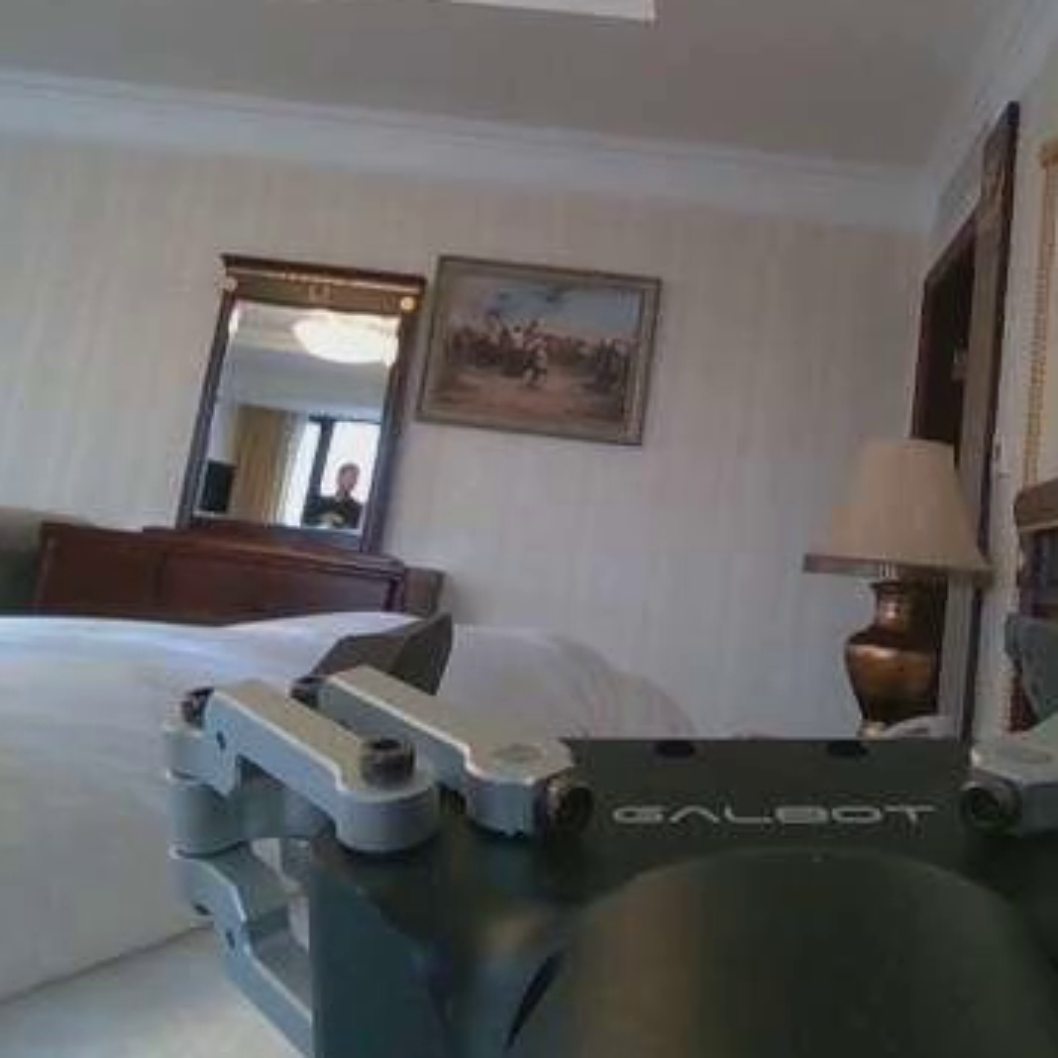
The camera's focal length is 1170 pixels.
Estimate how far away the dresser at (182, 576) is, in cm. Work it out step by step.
True size ~ 121.1 cm
Edge pixels: (39, 567), (436, 594)
Apparent size = sqrt((436 - 39)**2 + (594 - 567)**2) = 398 px
Distance = focal length * true size / apparent size = 1170 * 121.1 / 398 = 356.0 cm
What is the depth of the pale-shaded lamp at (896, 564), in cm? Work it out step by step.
True size ~ 53.4 cm
Edge pixels: (861, 451), (933, 678)
Apparent size = sqrt((933 - 861)**2 + (678 - 451)**2) = 238 px
Distance = focal length * true size / apparent size = 1170 * 53.4 / 238 = 262.5 cm
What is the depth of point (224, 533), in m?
3.983
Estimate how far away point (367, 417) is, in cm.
405.6
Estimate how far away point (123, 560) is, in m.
3.550
